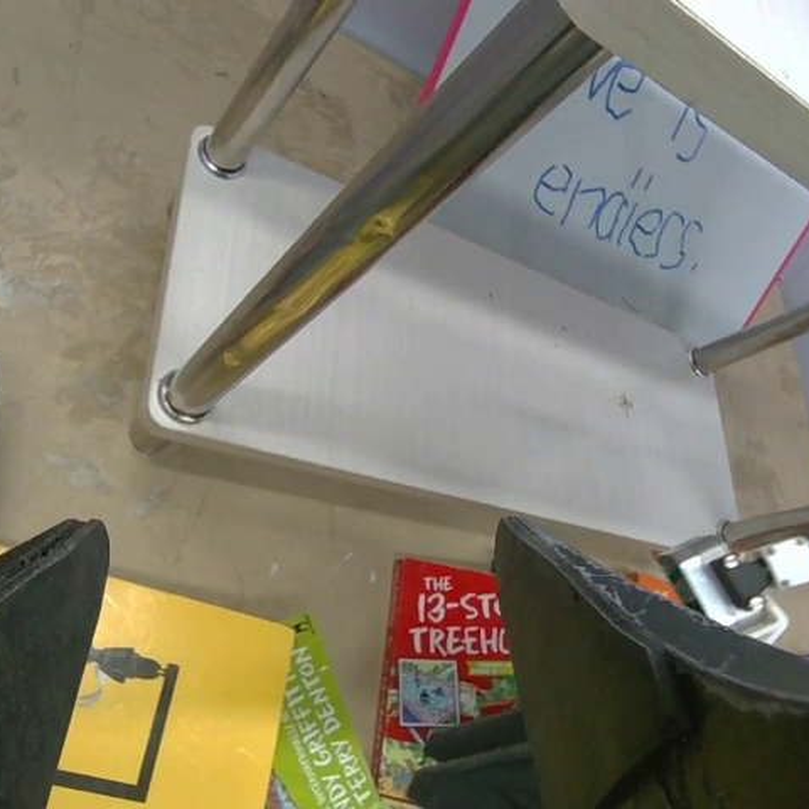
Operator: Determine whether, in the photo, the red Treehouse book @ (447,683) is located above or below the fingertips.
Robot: In the photo, the red Treehouse book @ (447,683) is below the fingertips.
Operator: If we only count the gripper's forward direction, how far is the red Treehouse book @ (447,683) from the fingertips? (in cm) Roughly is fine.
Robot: Around 10 cm to go.
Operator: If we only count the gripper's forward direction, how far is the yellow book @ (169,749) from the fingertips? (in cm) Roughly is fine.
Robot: Around 3 cm to go.
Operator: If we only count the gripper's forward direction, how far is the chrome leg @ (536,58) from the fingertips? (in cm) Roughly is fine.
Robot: Around 9 cm to go.
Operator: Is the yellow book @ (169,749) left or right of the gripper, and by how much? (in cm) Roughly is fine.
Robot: Around 7 cm to the left.
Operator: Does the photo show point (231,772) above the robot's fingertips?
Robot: No.
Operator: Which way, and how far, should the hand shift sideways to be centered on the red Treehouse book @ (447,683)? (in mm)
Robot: 77 mm to the right, roughly.
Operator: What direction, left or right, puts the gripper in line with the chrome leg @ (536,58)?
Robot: Right, judging by the image.
